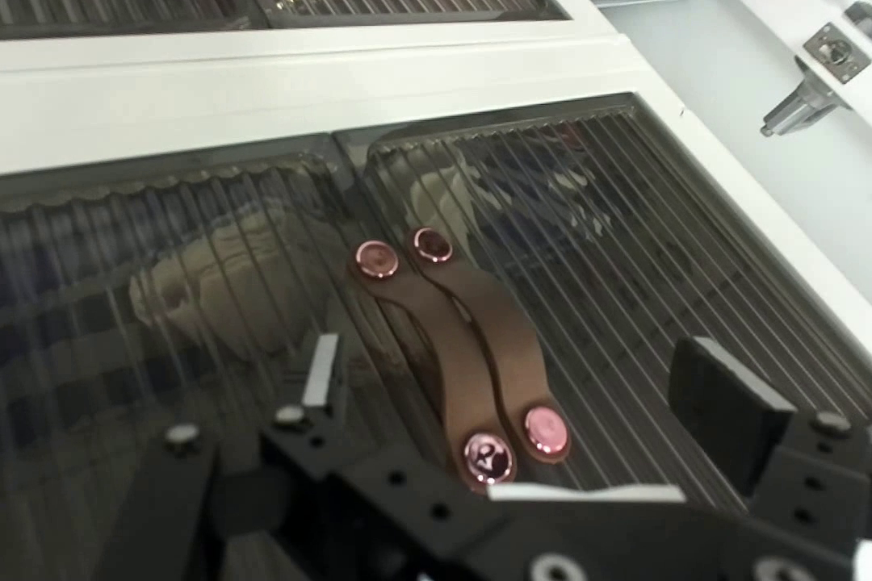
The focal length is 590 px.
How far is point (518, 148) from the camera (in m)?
0.28
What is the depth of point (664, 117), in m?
0.32
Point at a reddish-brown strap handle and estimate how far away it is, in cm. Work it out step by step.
Position in the image: (481, 453)
Edges: (379, 241), (506, 480)
Size in pixels = √((506 - 379)² + (480 - 241)²) = 271 px
Physical size ≈ 9.3 cm
Distance from the camera = focal length · physical size / size in pixels = 590 · 9.3 / 271 = 20.2 cm
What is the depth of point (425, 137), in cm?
26.6
